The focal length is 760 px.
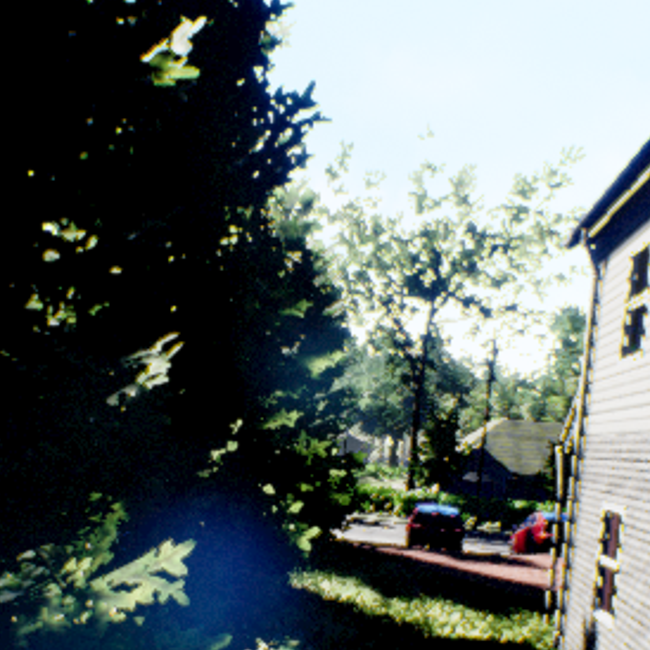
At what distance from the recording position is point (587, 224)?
41.0ft

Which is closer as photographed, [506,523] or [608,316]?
[608,316]

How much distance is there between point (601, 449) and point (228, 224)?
622 centimetres

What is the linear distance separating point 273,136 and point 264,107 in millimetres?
1438

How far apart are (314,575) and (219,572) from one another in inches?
347

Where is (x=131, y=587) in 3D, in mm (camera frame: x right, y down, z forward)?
(-2414, 3262, 8860)

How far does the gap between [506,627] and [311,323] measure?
10292 mm

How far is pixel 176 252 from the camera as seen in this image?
11.2 m

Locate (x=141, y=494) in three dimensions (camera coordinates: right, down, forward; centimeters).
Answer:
(-272, 251, 1072)

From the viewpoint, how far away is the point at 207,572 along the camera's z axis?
9459 millimetres

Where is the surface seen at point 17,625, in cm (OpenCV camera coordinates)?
(-258, 250, 584)

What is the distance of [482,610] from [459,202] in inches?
1327

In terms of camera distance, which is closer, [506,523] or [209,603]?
[209,603]

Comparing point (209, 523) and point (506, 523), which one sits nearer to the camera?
point (209, 523)

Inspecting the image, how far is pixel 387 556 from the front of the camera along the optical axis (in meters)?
18.5

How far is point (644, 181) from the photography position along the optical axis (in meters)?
10.6

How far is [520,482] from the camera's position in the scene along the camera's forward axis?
57.9 metres

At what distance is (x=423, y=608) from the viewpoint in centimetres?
1468

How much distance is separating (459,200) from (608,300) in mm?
34184

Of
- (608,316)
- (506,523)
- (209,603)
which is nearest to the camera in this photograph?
(209,603)

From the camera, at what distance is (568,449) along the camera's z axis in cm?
1379

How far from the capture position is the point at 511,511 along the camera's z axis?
47712mm

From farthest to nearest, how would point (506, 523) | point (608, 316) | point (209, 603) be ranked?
point (506, 523)
point (608, 316)
point (209, 603)
